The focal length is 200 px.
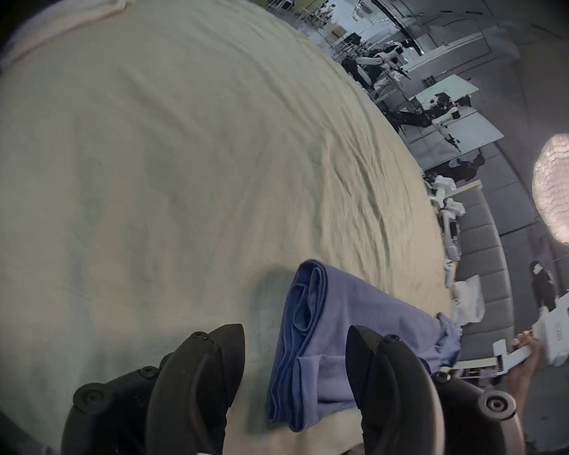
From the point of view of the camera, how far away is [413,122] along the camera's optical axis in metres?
2.096

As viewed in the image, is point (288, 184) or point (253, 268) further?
point (288, 184)

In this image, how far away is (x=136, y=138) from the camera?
100 mm

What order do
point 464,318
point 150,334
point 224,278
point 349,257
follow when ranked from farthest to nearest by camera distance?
point 464,318, point 349,257, point 224,278, point 150,334

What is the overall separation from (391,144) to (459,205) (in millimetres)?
802

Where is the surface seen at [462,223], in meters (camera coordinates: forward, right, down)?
(0.950, 1.160, -0.053)

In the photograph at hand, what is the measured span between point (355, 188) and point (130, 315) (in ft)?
0.909

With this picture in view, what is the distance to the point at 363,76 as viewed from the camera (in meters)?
2.737

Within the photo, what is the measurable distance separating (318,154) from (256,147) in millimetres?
92

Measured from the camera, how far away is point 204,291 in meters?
0.101

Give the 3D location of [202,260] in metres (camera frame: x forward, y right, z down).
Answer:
(0.107, -0.047, 0.018)

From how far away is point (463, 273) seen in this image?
830 millimetres

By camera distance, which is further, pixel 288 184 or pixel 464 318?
pixel 464 318

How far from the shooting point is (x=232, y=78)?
0.183 m

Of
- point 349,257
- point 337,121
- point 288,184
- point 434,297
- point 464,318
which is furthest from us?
point 464,318

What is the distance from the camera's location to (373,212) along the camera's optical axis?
280 millimetres

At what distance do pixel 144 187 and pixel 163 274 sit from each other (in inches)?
2.01

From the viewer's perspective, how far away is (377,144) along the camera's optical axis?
44.5 centimetres

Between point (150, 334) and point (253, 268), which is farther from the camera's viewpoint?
point (253, 268)

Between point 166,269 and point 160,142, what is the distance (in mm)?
85

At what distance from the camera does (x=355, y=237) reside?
0.728ft

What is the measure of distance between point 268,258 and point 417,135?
4086mm

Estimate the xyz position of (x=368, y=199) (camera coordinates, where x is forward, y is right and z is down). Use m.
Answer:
(0.282, 0.127, -0.044)
